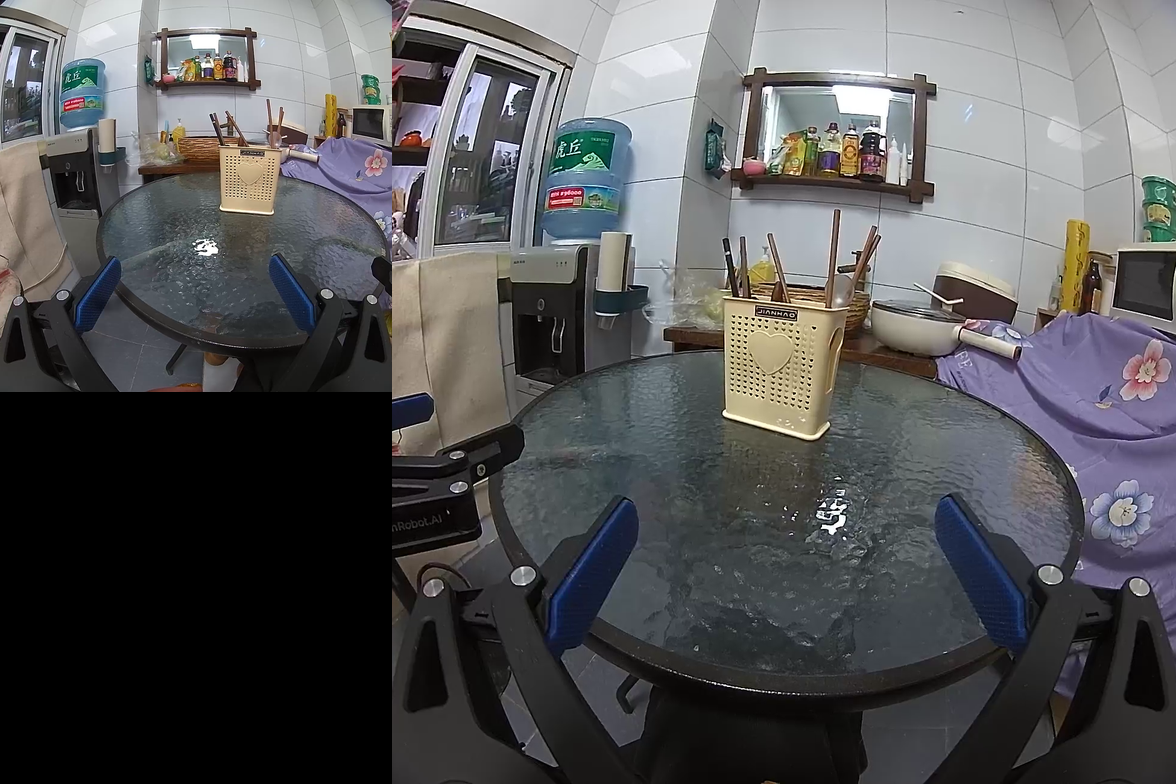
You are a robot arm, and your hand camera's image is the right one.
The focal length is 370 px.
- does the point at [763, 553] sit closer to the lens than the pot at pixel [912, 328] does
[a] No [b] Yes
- b
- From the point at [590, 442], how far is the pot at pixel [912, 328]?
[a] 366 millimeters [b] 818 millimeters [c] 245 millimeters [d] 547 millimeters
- b
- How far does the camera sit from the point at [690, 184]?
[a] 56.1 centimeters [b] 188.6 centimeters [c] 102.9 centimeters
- c
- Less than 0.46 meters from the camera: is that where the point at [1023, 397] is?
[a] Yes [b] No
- b
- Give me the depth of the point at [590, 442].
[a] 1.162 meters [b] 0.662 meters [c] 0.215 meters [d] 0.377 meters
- d
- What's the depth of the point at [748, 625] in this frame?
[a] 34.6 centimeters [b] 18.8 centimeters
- b
